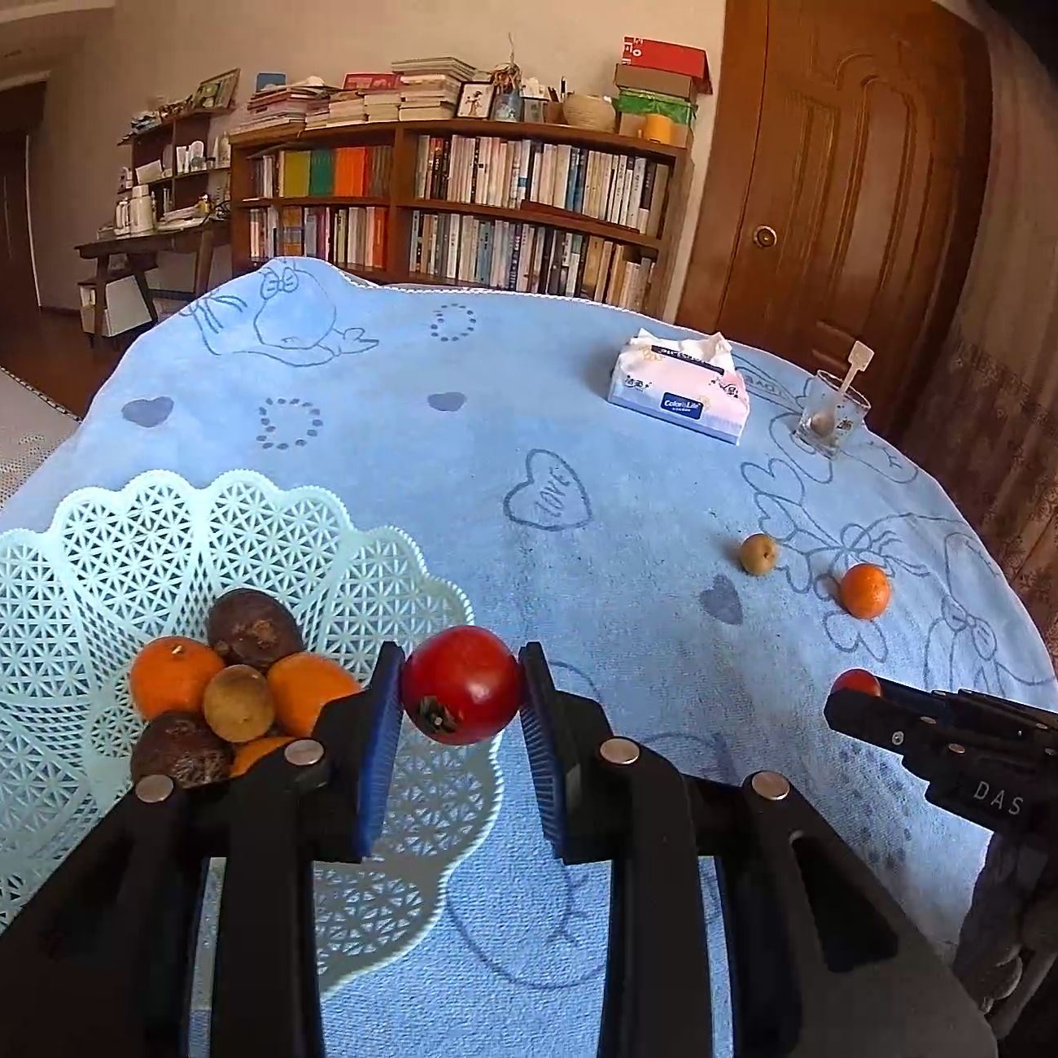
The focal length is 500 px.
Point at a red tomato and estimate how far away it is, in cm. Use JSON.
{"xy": [461, 684], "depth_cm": 10.5}
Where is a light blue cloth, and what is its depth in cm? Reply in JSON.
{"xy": [461, 420], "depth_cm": 36.8}
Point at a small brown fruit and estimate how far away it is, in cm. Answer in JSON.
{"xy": [239, 699], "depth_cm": 14.6}
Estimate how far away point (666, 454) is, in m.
0.37
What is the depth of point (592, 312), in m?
0.54
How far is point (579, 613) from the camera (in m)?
0.25
